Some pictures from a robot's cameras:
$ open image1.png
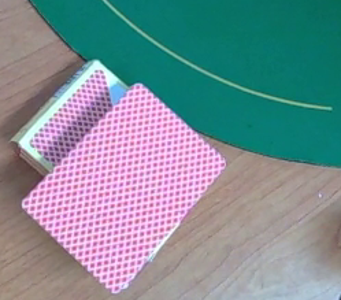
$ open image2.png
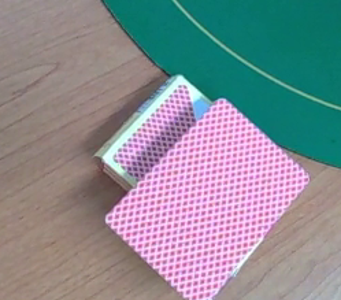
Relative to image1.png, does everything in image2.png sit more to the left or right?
Right
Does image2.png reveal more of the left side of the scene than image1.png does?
Yes
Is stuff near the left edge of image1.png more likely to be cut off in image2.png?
No
